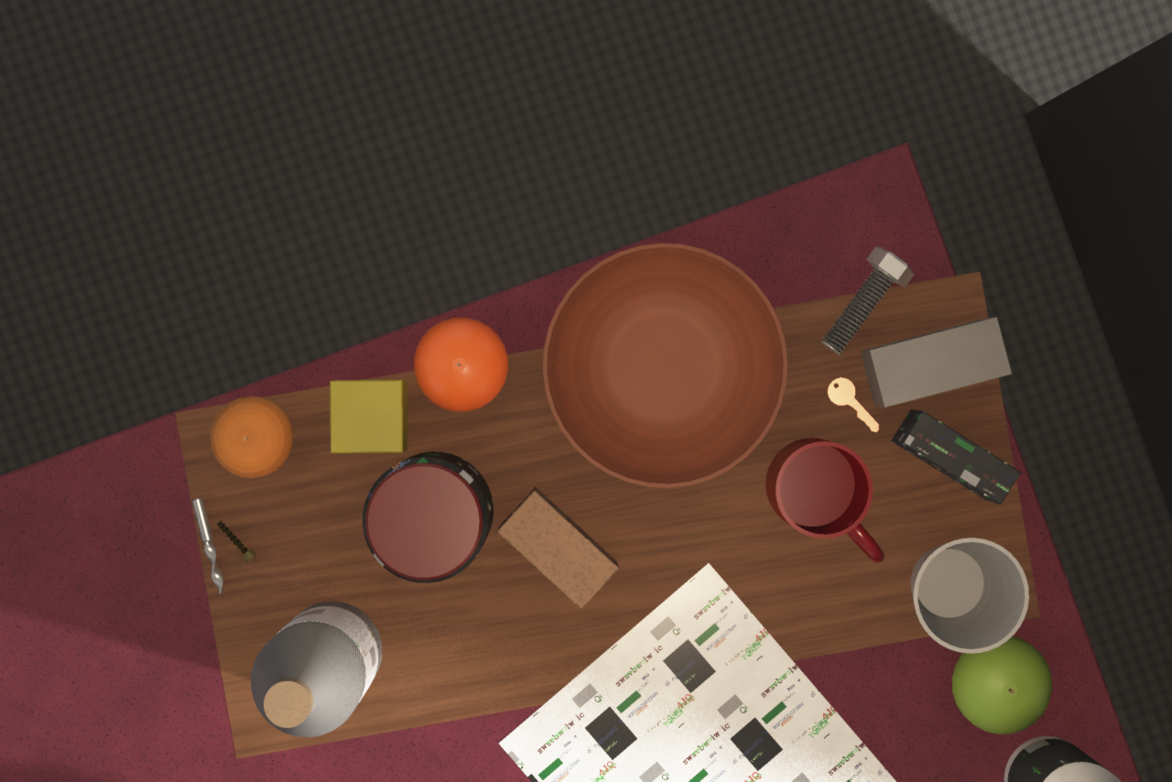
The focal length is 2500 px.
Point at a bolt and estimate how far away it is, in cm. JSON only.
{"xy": [867, 297], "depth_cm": 187.8}
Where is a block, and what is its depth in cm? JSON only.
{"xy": [936, 362], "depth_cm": 183.8}
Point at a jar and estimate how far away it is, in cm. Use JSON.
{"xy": [428, 516], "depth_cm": 174.8}
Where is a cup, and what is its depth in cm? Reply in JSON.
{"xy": [970, 594], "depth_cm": 189.7}
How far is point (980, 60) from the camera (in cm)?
254.1
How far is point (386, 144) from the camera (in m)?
2.538
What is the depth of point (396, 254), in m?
2.539
